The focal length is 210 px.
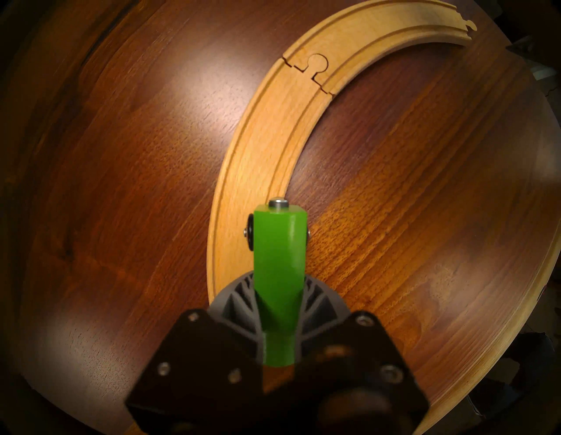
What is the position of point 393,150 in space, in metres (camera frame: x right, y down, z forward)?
(0.075, -0.045, 0.134)

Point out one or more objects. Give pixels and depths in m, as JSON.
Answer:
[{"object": "joint", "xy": [315, 65], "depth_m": 0.117}]

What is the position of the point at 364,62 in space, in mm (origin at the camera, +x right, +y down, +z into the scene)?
(52, -96, 117)

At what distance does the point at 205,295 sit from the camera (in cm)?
14.0

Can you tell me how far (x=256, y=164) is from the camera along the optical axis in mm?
122

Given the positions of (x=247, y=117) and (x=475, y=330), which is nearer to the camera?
(x=247, y=117)

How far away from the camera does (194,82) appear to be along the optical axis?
126 mm

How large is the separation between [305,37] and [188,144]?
0.098 metres

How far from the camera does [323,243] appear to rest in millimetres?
139

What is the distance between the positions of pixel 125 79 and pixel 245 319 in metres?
0.171

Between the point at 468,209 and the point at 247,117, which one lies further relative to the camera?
the point at 468,209

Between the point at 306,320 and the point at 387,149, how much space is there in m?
0.117

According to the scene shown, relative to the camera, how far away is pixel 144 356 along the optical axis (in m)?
0.144

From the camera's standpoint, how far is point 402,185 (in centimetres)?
13.7

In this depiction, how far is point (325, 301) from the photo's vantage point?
0.091 meters

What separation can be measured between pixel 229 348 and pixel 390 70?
0.182 m

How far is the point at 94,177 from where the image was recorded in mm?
130

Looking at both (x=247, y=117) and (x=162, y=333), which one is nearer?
(x=247, y=117)
